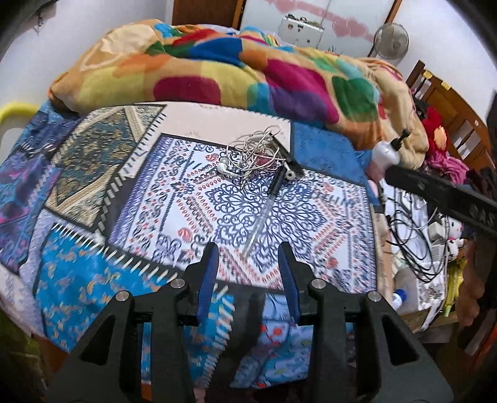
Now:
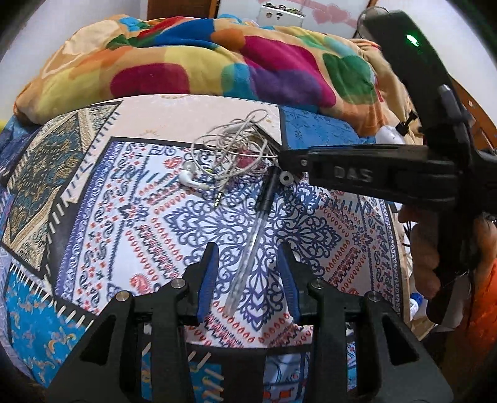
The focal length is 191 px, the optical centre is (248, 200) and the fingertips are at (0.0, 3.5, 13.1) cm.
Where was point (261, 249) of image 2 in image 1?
[269, 219]
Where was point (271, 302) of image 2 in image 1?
[273, 255]
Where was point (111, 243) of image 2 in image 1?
[164, 206]
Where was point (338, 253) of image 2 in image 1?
[323, 230]
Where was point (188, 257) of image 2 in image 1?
[220, 219]
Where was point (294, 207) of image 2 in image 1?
[294, 195]
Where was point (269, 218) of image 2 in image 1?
[276, 200]
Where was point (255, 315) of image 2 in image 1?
[261, 261]
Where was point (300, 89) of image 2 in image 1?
[310, 108]
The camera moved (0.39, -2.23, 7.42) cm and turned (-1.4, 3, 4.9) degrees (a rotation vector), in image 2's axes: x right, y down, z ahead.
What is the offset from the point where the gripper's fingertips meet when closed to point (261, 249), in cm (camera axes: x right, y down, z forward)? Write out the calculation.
In image 1: (269, 219)
Lens distortion: small
Without the rotation = (269, 219) rotated by (1.4, -3, -4.9) degrees = (260, 213)
Parallax in y = 213 - 249 = -36 px
Pixels from centre = 213 - 200 = 13 px
Depth = (focal length * move down - pixels from centre * move ahead) / parallax = (191 * (-2.23) - 13 * 7.42) / (-36) = (-425.93 - 96.46) / (-36) = -522.39 / (-36) = 14.5 cm
Right of the camera = (x - centre x) * depth / focal length = (261 - 248) * 14.5 / 191 = 1.0 cm
Down from the camera = (y - centre y) * depth / focal length = (249 - 200) * 14.5 / 191 = 3.7 cm
Offset = (right, down, depth) - fingertips = (1.0, 3.7, 14.5) - (0.0, 3.5, 13.1) = (1.0, 0.2, 1.4) cm
Is that point where the fingertips would close? maybe
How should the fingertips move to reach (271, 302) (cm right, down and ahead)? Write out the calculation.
In image 1: (273, 255)
Lens distortion: too large to triangulate
Estimated depth ~ 12.0 cm
Right of the camera ~ 1.6 cm
Down from the camera ~ 7.2 cm
Offset = (right, down, depth) - fingertips = (1.6, 7.2, 12.0) - (0.0, 3.5, 13.1) = (1.6, 3.7, -1.1) cm
Is that point where the fingertips would close? no
